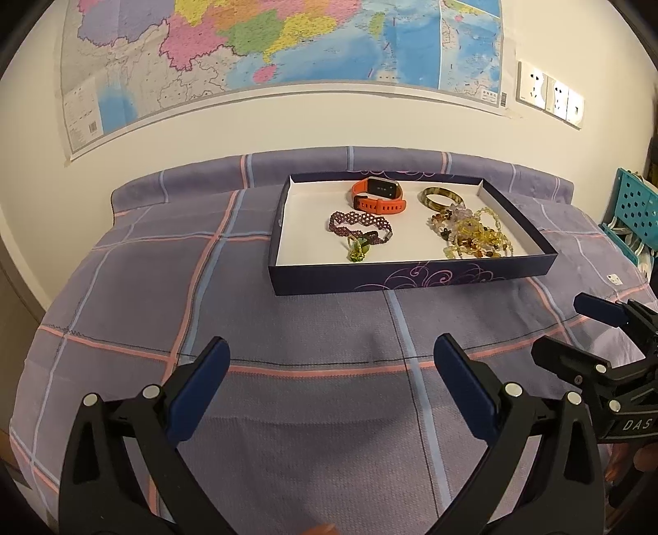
Does the point at column 181, row 347 appear deeper in the image than the point at column 501, row 405? Return a boolean.
=> true
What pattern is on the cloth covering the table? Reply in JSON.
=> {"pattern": "plaid"}
How far is the green charm @ column 358, row 249 located from the point @ column 288, row 329? Give it in centimetres.
=> 10.3 centimeters
The point @ column 288, row 329 vs the green charm @ column 358, row 249: is the first one nearer the camera? Return a boolean.
=> true
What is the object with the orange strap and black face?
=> It is a smartwatch or fitness band.
The box @ column 411, row 276 — depth? Give it in centimetres.
=> 19.7 centimeters
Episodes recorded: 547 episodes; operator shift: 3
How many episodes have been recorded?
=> 547 episodes
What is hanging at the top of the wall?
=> a colorful map
